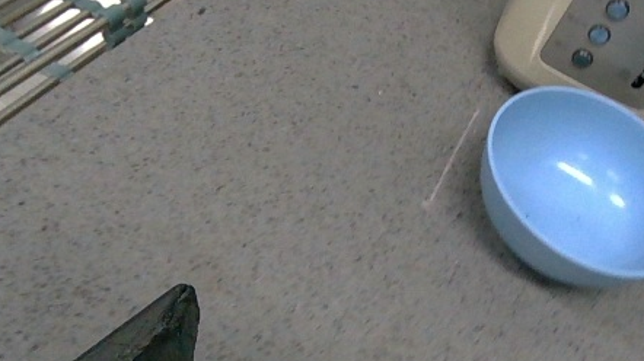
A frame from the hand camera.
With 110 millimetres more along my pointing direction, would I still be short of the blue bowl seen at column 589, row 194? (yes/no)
yes
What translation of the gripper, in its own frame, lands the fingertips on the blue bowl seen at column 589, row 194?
right by 134 millimetres; down by 123 millimetres; forward by 267 millimetres
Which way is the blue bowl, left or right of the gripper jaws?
right
